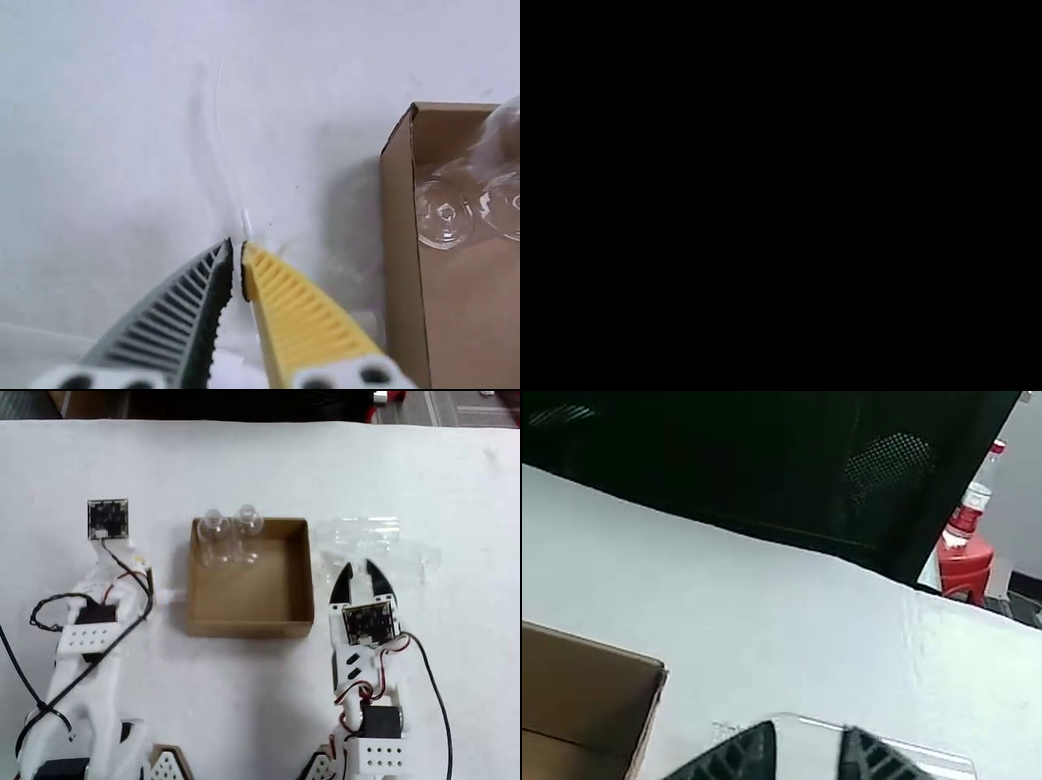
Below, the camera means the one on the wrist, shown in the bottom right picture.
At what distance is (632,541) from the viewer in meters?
0.432

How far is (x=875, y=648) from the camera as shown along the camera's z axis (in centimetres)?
40.9

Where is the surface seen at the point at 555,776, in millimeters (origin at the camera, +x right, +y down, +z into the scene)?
(-90, 76, 267)

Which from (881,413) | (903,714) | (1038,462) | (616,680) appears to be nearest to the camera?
(616,680)

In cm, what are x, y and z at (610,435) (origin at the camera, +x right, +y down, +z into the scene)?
(-15.3, -13.3, 62.1)

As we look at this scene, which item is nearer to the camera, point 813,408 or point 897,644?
point 897,644

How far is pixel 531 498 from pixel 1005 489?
2078mm

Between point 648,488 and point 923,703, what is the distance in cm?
37.3

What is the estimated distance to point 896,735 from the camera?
351mm

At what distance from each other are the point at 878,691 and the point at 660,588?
0.141 m

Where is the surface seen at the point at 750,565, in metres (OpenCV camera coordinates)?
(-0.021, -0.014, 0.448)

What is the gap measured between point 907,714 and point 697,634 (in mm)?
126

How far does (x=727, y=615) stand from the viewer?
1.297 ft

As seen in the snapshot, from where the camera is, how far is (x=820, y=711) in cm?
35.0

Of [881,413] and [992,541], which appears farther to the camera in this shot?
[992,541]

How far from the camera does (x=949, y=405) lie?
1.811 ft

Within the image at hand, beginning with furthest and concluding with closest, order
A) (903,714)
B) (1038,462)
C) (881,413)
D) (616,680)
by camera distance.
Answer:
(1038,462) > (881,413) > (903,714) > (616,680)

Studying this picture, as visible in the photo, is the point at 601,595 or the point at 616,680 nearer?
the point at 616,680

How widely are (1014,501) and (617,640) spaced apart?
2.160 meters

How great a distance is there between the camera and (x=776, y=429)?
1.919 ft

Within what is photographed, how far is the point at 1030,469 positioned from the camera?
7.317 ft

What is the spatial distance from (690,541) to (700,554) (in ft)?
0.052

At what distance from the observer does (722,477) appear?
624 millimetres
